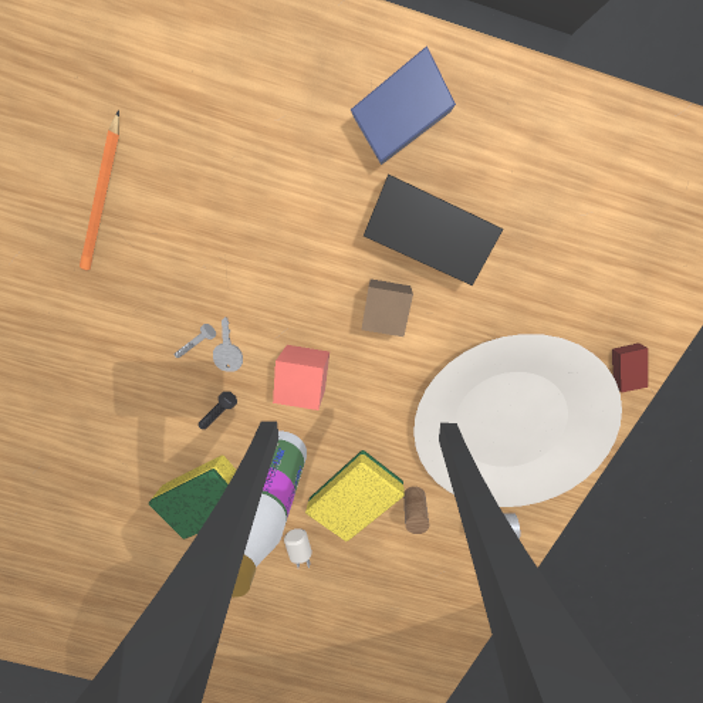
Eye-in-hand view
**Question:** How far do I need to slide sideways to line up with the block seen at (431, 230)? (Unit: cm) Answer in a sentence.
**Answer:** The arm's lateral step to align the jaws with the block seen at (431, 230) is 5.2 centimeters to the right.

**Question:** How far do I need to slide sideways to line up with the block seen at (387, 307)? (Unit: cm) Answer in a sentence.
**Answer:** The arm's lateral step to align the jaws with the block seen at (387, 307) is 2.1 centimeters to the right.

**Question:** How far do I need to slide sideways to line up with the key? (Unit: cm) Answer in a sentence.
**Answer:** The arm's lateral step to align the jaws with the key is 12.3 centimeters to the left.

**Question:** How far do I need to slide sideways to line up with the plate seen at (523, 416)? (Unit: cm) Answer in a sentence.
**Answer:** The arm's lateral step to align the jaws with the plate is 15.5 centimeters to the right.

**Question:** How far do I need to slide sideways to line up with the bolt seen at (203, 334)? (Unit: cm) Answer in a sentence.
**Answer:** The arm's lateral step to align the jaws with the bolt seen at (203, 334) is 13.8 centimeters to the left.

